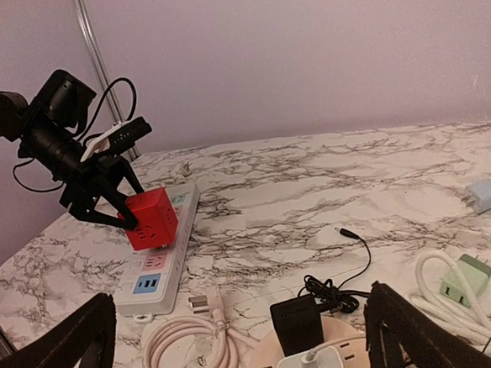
To shift a digital zoom from framing the red cube-shaped plastic socket block located at [154, 232] to framing the black square adapter, which horizontal direction must the view pan in the image, right or left?
right

Name the side of the red cube-shaped plastic socket block located at [154, 232] where the black square adapter is, right or left.
right

If detections are sorted by top-left-origin y in ascending order, which comes first, the black square adapter or the red cube-shaped plastic socket block located at [154, 232]?
the red cube-shaped plastic socket block

